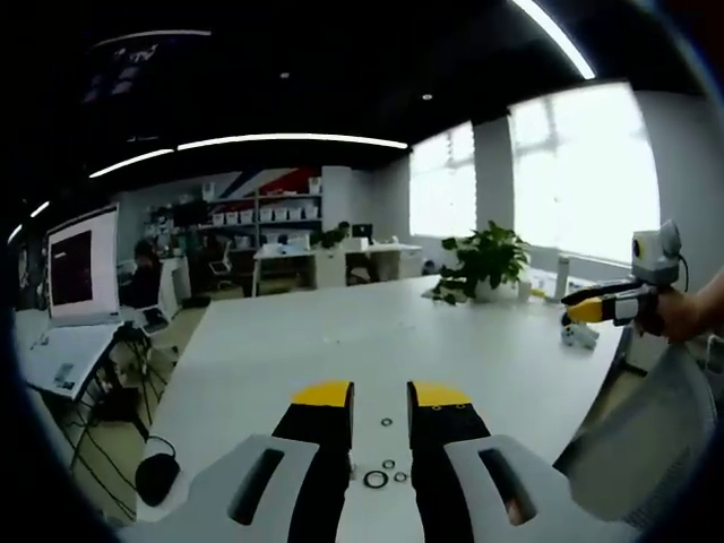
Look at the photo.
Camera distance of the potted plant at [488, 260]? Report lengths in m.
0.941
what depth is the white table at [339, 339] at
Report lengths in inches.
27.1
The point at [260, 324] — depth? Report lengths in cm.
78.4
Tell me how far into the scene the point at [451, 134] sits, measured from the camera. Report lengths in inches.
120.7
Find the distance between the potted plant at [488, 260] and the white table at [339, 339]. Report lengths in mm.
682
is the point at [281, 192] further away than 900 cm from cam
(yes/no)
No
